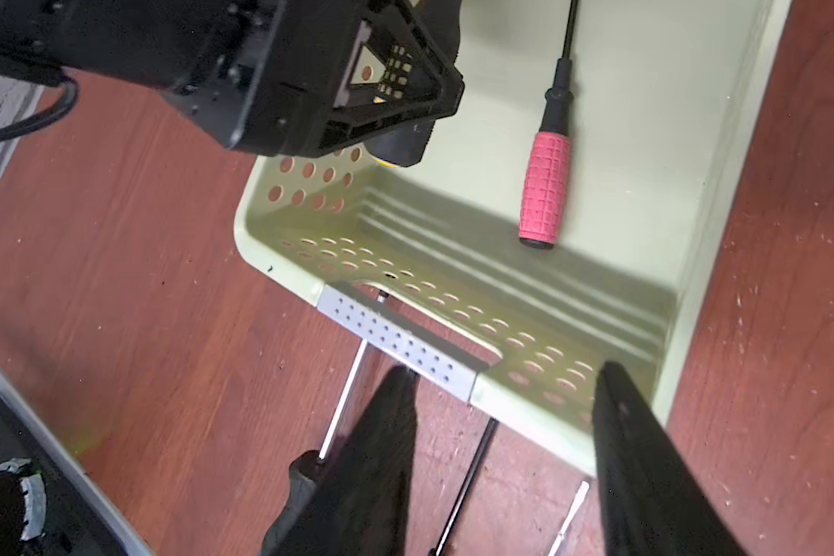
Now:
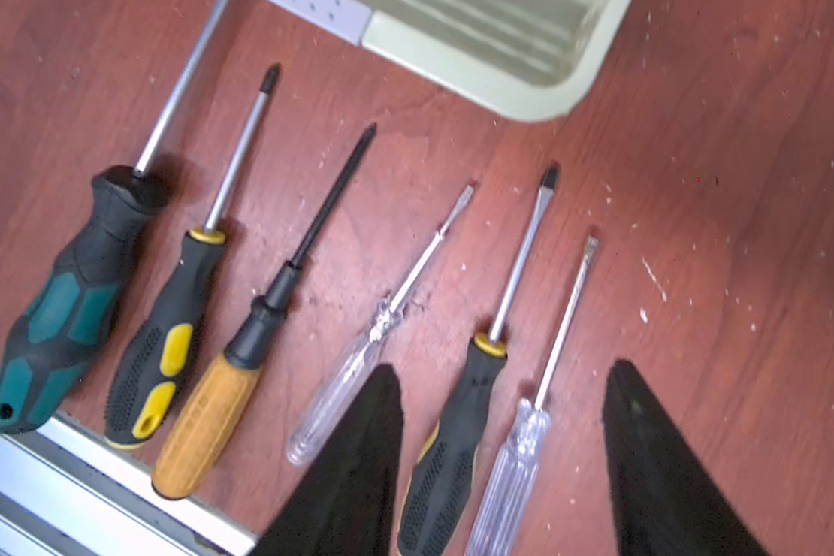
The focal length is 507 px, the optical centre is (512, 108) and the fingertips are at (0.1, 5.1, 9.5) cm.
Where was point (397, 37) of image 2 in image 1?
[497, 399]
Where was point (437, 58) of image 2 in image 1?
[532, 422]
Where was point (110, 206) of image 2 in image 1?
[300, 494]
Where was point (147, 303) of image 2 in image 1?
out of view
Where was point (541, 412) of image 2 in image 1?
out of view
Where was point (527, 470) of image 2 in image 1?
out of view
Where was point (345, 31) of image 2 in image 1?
[457, 391]
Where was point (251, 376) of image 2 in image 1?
out of view
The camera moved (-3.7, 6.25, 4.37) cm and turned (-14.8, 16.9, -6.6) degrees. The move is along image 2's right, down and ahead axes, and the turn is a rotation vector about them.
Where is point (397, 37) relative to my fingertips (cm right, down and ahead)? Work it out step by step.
In image 1: (497, 399)
Lens distortion: small, but non-square pixels can throw off triangulation
Depth by eye ≈ 14.2 cm
Right of the camera = (x - centre x) · depth / focal length = (397 - 512) · 14.2 / 507 = -3.2 cm
Down from the camera = (y - centre y) · depth / focal length = (37 - 108) · 14.2 / 507 = -2.0 cm
Offset = (right, down, depth) - fingertips = (-3.2, -2.0, 14.2) - (0.1, 5.1, 9.5) = (-3.3, -7.1, 4.7) cm
Between the fingers? no
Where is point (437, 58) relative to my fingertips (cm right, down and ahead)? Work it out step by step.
In image 1: (532, 422)
Lens distortion: small, but non-square pixels can throw off triangulation
Depth by eye ≈ 14.1 cm
Right of the camera = (x - centre x) · depth / focal length = (437 - 512) · 14.1 / 507 = -2.1 cm
Down from the camera = (y - centre y) · depth / focal length = (58 - 108) · 14.1 / 507 = -1.4 cm
Offset = (right, down, depth) - fingertips = (-2.1, -1.4, 14.1) - (0.1, 5.1, 9.5) = (-2.2, -6.5, 4.6) cm
Between the fingers? no
